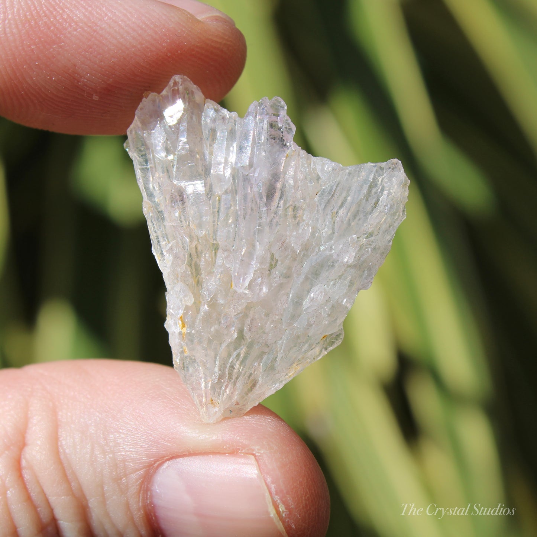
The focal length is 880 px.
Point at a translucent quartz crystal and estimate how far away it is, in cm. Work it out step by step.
Pixel: (254, 240)
Edges: (187, 79), (284, 382)
Span in pixels = sqrt((284 - 187)^2 + (382 - 79)^2) = 318 px
Real span: about 3.3 cm
Depth = focal length * real span / span in pixels = 880 * 3.3 / 318 = 9.1 cm
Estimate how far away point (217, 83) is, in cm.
10.6
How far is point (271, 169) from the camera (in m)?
0.09
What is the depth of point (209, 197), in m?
0.09
